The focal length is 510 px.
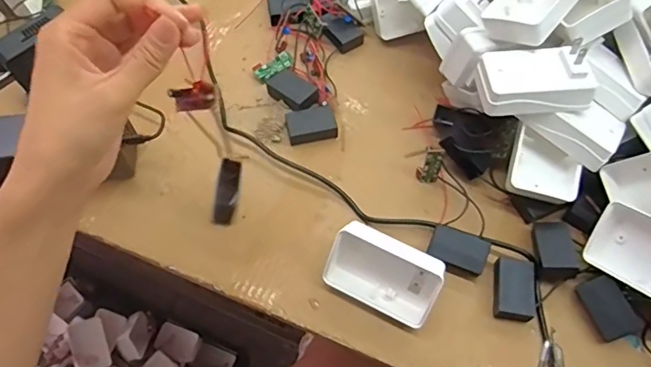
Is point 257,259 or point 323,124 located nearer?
point 257,259

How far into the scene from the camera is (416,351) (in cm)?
40.8

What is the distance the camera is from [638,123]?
43.2cm

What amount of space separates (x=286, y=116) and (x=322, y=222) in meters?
0.114

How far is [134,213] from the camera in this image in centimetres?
47.1

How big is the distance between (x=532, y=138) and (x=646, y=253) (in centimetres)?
13.1

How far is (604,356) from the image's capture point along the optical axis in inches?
16.19

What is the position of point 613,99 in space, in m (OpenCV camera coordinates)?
(0.249, -0.073, 0.441)

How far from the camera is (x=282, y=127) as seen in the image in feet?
1.676

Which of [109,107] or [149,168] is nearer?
[109,107]

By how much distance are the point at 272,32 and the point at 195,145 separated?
6.27 inches

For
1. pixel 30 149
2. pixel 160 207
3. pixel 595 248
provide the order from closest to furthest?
pixel 30 149, pixel 595 248, pixel 160 207

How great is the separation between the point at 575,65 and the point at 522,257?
16.2cm

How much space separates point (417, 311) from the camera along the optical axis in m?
0.414

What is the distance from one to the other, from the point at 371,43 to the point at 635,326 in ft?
1.195

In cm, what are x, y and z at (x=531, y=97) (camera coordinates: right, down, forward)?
(16.7, -7.0, 41.4)

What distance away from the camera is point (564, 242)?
1.427 ft

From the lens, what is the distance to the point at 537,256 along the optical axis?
16.85 inches

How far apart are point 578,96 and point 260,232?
29.1 centimetres

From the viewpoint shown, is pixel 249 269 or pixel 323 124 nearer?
pixel 249 269

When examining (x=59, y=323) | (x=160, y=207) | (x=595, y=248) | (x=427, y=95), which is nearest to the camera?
(x=595, y=248)

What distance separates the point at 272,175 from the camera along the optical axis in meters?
0.486

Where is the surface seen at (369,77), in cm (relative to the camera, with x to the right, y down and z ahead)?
(4.6, -11.3, 54.5)
